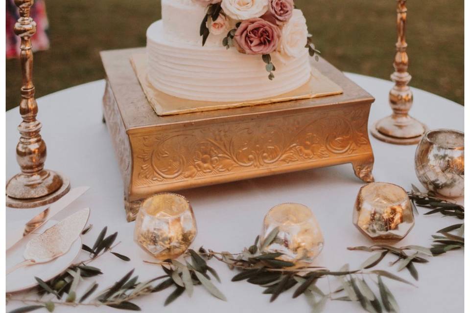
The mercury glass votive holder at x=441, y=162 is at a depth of 4 ft.
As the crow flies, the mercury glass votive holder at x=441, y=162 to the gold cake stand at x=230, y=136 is 1 ft.
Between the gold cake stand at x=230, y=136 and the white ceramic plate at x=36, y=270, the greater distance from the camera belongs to the gold cake stand.
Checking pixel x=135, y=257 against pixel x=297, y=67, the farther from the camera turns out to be pixel x=297, y=67.
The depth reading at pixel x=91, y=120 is 5 ft.
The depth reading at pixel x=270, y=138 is 4 ft.
